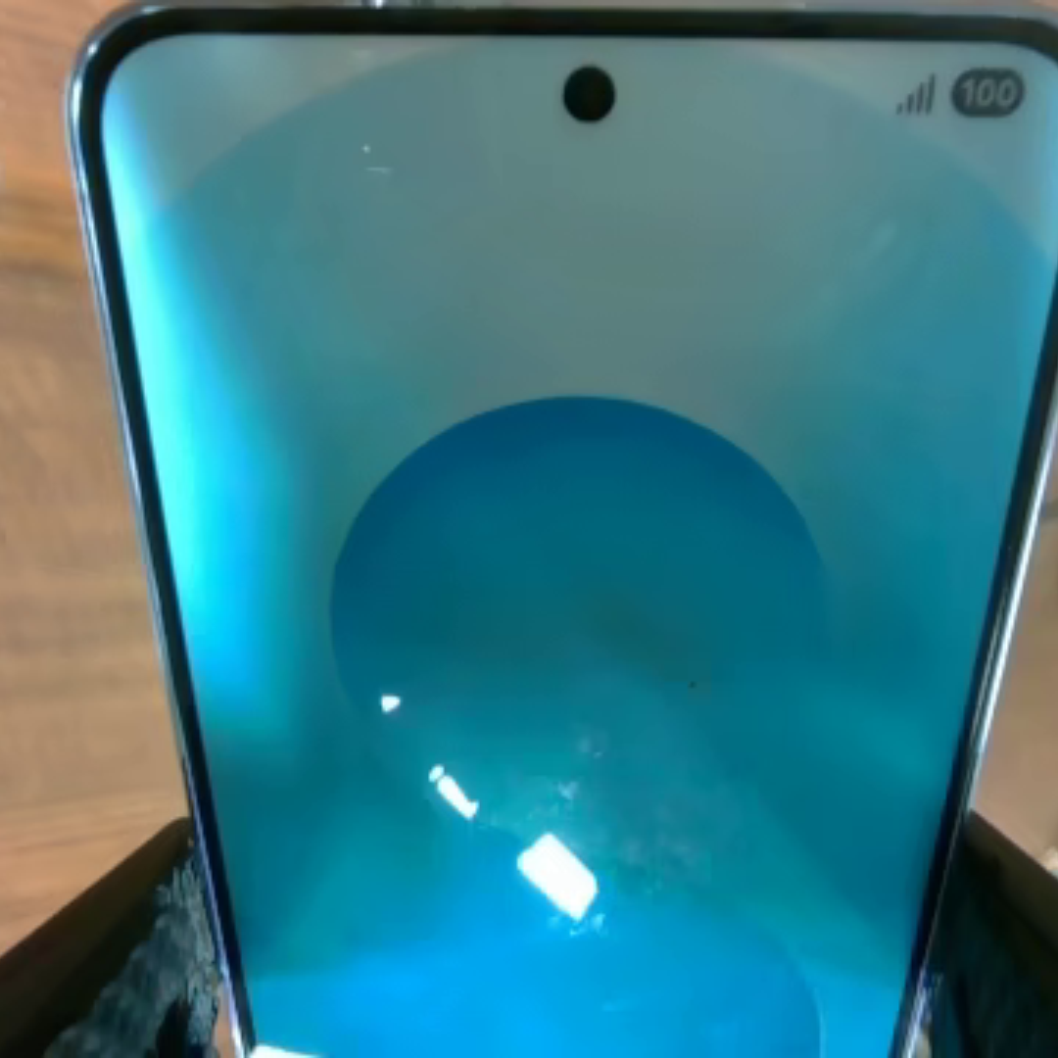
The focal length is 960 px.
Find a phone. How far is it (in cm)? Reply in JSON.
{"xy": [586, 283], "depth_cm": 7.0}
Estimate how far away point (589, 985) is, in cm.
9.5
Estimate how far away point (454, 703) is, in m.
0.08
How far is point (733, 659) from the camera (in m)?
0.08
